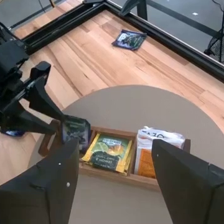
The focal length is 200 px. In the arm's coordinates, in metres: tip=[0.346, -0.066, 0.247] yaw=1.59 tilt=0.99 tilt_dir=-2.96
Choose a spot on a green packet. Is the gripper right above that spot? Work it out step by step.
Green packet: at (109, 151)
Going straight down, the gripper lands at: (147, 217)
Error right in the picture: about -0.045 m
Error up in the picture: about 0.089 m
Picture right, in the arm's axes = (cos(yaw), sin(yaw)) = (cos(1.59), sin(1.59)) = (-0.019, 1.000)
Picture up, in the arm's axes = (-sin(yaw), cos(yaw)) = (-1.000, -0.019)
Move = error right * picture right + error up * picture up = -0.045 * (-0.019, 1.000) + 0.089 * (-1.000, -0.019) = (-0.088, -0.047) m
New position = tip + move = (0.346, -0.066) + (-0.088, -0.047) = (0.258, -0.113) m
Distance to move = sqrt((-0.088)^2 + (-0.047)^2) = 0.100 m
Lined up (within 0.02 m)? 0.100 >= 0.02, so no
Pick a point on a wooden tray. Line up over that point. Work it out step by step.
Wooden tray: at (133, 179)
Going straight down, the gripper lands at: (147, 217)
Error right in the picture: about -0.011 m
Error up in the picture: about 0.045 m
Picture right, in the arm's axes = (cos(yaw), sin(yaw)) = (cos(1.59), sin(1.59)) = (-0.019, 1.000)
Picture up, in the arm's axes = (-sin(yaw), cos(yaw)) = (-1.000, -0.019)
Move = error right * picture right + error up * picture up = -0.011 * (-0.019, 1.000) + 0.045 * (-1.000, -0.019) = (-0.045, -0.012) m
New position = tip + move = (0.346, -0.066) + (-0.045, -0.012) = (0.301, -0.078) m
Distance to move = sqrt((-0.045)^2 + (-0.012)^2) = 0.047 m
Lined up before the move (within 0.02 m)? 0.047 >= 0.02, so no
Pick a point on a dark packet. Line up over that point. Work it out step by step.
Dark packet: at (75, 130)
Going straight down, the gripper lands at: (147, 217)
Error right in the picture: about -0.100 m
Error up in the picture: about 0.127 m
Picture right, in the arm's axes = (cos(yaw), sin(yaw)) = (cos(1.59), sin(1.59)) = (-0.019, 1.000)
Picture up, in the arm's axes = (-sin(yaw), cos(yaw)) = (-1.000, -0.019)
Move = error right * picture right + error up * picture up = -0.100 * (-0.019, 1.000) + 0.127 * (-1.000, -0.019) = (-0.125, -0.102) m
New position = tip + move = (0.346, -0.066) + (-0.125, -0.102) = (0.221, -0.168) m
Distance to move = sqrt((-0.125)^2 + (-0.102)^2) = 0.161 m
Lined up before the move (within 0.02 m)? 0.161 >= 0.02, so no
